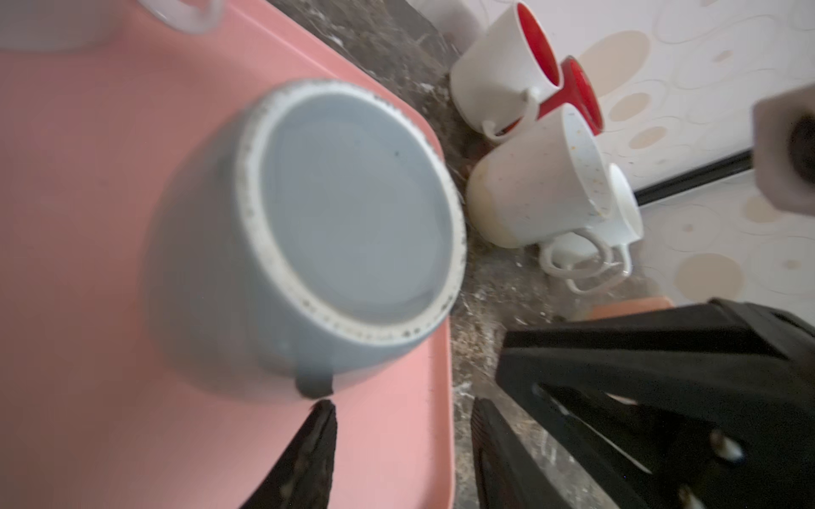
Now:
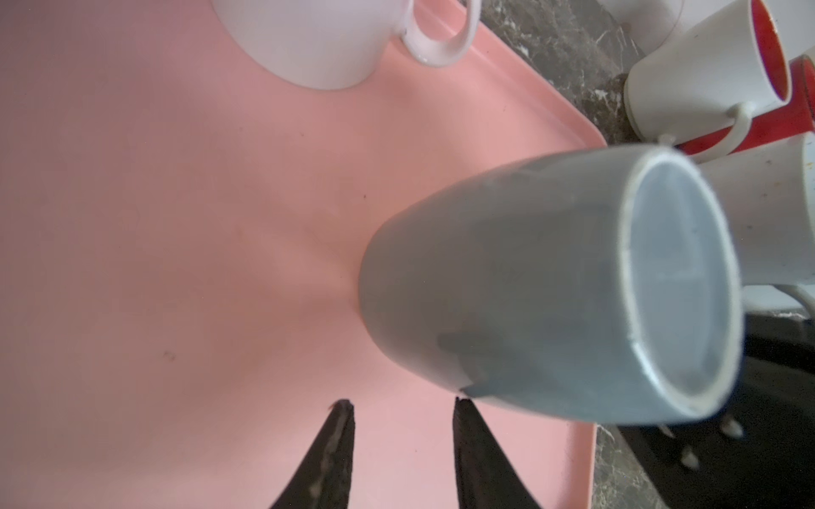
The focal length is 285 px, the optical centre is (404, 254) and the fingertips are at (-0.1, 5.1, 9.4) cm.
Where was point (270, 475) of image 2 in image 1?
out of view
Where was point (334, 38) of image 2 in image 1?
out of view
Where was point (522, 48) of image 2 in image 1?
[334, 38]
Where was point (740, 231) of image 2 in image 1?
[536, 186]
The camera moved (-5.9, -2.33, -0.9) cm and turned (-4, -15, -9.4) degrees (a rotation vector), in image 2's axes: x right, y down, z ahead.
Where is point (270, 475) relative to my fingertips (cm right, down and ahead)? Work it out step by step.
Match in image 1: out of view, so can't triangulate
Estimated depth ≈ 10.9 cm
Right of the camera ≈ -5.1 cm
Down from the camera ≈ 7.9 cm
Offset = (right, down, depth) - fingertips = (-5.1, 7.9, 10.9) - (-0.1, 5.1, 9.4) = (-5.0, 2.8, 1.5) cm
Between the fingers? no
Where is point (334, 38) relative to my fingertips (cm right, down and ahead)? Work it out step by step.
Match in image 1: out of view, so can't triangulate
Estimated depth ≈ 11.2 cm
Right of the camera ≈ -2.7 cm
Down from the camera ≈ -8.0 cm
Offset = (right, down, depth) - fingertips = (-2.7, -8.0, 11.2) - (-0.1, 5.1, 9.4) = (-2.6, -13.1, 1.8) cm
Between the fingers? no
